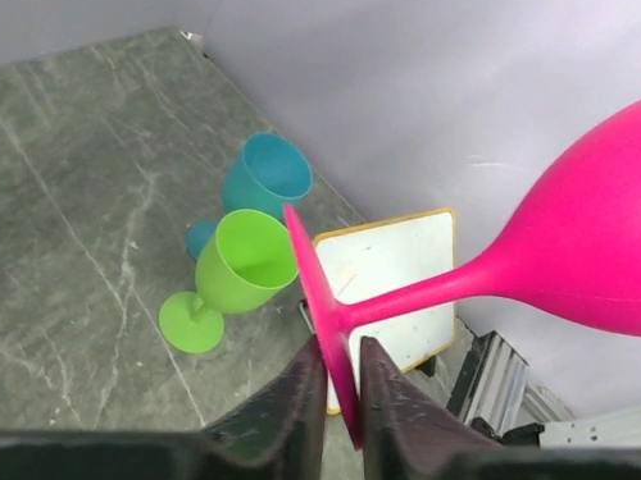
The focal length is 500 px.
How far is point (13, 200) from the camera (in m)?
0.506
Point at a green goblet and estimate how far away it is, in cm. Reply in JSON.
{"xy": [248, 264], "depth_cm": 51.6}
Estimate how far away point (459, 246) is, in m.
0.837
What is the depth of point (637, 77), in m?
0.603
